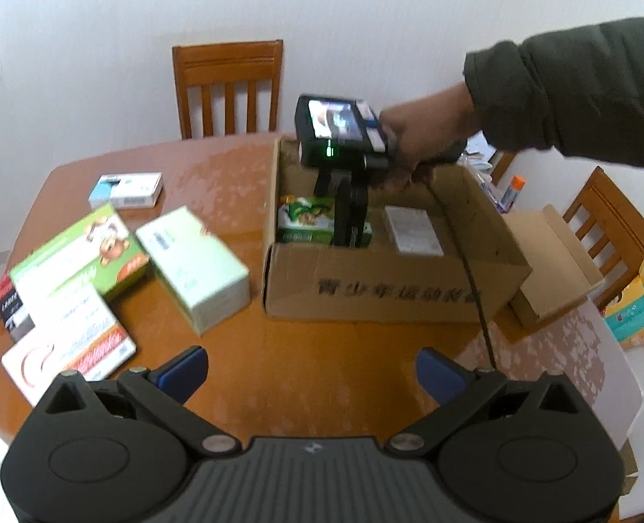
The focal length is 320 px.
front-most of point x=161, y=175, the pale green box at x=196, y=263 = the pale green box at x=196, y=263
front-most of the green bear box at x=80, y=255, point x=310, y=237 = the green bear box at x=80, y=255
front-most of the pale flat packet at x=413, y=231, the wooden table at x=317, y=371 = the wooden table
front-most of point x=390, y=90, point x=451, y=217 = point x=451, y=217
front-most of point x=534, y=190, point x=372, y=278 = point x=372, y=278
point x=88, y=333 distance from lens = 23.4 cm
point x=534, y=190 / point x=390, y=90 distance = 70.8 cm
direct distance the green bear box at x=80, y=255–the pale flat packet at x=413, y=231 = 41.2 cm
